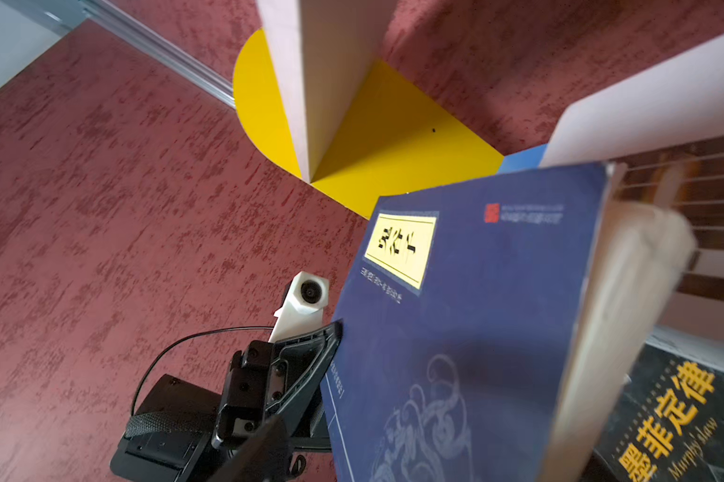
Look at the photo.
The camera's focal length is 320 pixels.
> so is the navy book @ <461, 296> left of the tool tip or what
no
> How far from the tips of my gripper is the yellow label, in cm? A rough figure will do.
Distance is 10 cm.
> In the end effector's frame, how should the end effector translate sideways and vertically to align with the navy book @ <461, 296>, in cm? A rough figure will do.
It's 2 cm to the right and 3 cm up in the gripper's frame.
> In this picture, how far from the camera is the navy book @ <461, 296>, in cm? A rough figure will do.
It's 11 cm away.
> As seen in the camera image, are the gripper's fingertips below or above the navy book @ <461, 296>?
The gripper's fingertips appear below the navy book @ <461, 296> in the camera image.
